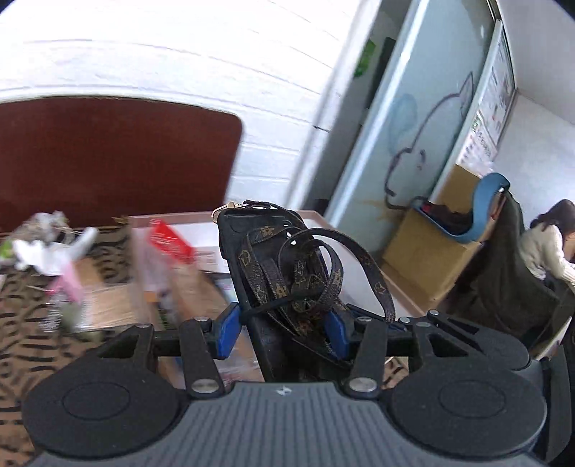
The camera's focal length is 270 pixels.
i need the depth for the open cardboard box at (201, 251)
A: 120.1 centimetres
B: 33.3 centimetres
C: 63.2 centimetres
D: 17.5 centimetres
B
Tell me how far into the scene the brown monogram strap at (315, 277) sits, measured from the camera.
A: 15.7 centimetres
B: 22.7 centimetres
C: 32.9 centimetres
A
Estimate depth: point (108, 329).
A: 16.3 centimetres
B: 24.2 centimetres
B
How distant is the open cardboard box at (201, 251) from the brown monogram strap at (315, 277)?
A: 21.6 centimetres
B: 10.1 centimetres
A
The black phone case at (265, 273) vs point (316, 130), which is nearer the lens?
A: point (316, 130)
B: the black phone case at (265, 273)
B
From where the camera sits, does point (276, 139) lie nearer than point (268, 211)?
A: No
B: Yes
A
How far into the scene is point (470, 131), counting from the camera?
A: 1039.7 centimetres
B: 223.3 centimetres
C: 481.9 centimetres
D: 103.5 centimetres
D
